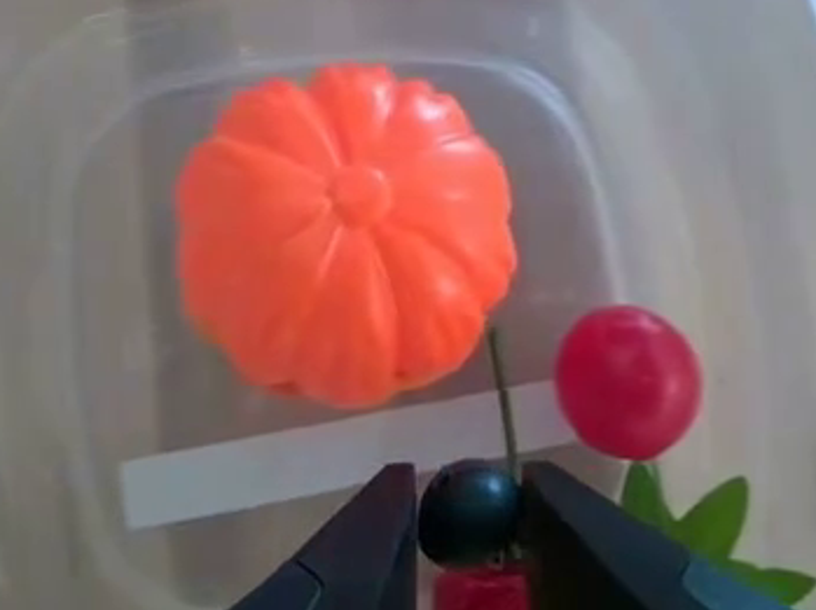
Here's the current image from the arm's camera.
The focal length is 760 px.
(1) width of the little pumpkin at x=347, y=246 in centimeters?
Solution: 5 centimetres
(2) Which one is closer up, the small round red cherry at x=627, y=358 or the little pumpkin at x=347, y=246?
Solution: the little pumpkin
(3) What is the Euclidean distance between the little pumpkin at x=347, y=246 and the small round red cherry at x=627, y=358 in centimeters?
Solution: 6 centimetres
(4) depth of the green stem at x=496, y=358
I need it in centimeters.
Solution: 14 centimetres
(5) Is the small round red cherry at x=627, y=358's width bigger than 6 centimetres?
Solution: no
